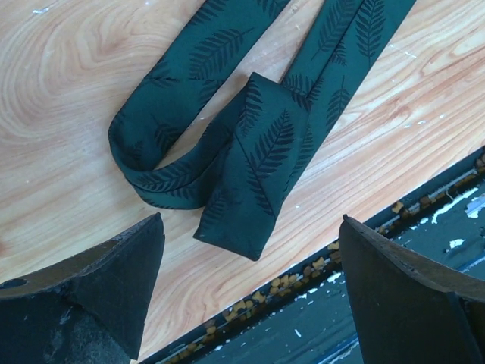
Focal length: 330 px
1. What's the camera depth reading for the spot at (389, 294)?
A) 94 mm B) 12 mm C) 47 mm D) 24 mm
A
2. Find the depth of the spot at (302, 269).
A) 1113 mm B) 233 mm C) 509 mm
B
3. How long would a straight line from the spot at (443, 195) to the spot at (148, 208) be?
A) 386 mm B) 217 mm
B
